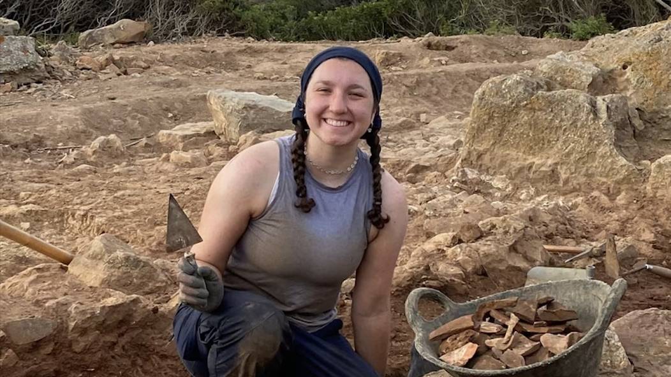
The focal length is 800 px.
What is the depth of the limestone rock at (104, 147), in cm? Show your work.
Opposite edges: (83, 151), (123, 143)
Real size ≈ 30.9 cm
Size in pixels = √((123 − 83)² + (151 − 143)²) = 41 px
Distance from the camera = focal length × real size ÷ size in pixels = 800 × 30.9 ÷ 41 = 602.9 cm
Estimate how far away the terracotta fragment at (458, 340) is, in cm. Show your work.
Opposite edges: (438, 348), (478, 333)
Real size ≈ 13.2 cm
Size in pixels = √((478 − 438)² + (348 − 333)²) = 43 px
Distance from the camera = focal length × real size ÷ size in pixels = 800 × 13.2 ÷ 43 = 245.6 cm
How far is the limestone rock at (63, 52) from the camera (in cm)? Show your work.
Opposite edges: (50, 52), (73, 52)
Real size ≈ 26.5 cm
Size in pixels = 73 − 50 = 23 px
Distance from the camera = focal length × real size ÷ size in pixels = 800 × 26.5 ÷ 23 = 921.7 cm
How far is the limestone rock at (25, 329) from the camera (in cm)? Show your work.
Opposite edges: (4, 333), (56, 326)
Real size ≈ 20.1 cm
Size in pixels = √((56 − 4)² + (333 − 326)²) = 52 px
Distance from the camera = focal length × real size ÷ size in pixels = 800 × 20.1 ÷ 52 = 309.2 cm
